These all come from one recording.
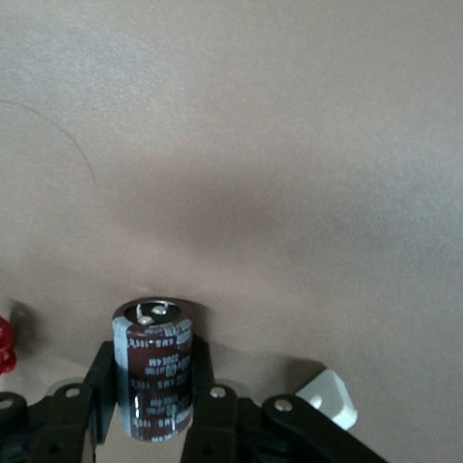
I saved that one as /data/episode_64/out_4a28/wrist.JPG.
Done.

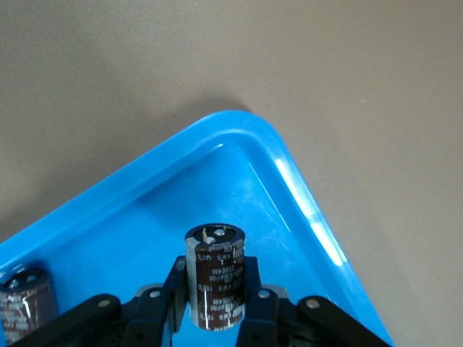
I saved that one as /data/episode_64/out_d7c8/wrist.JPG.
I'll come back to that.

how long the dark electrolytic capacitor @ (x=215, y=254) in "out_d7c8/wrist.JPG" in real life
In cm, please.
5.1 cm
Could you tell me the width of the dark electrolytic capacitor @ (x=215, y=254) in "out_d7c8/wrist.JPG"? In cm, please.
2.7 cm
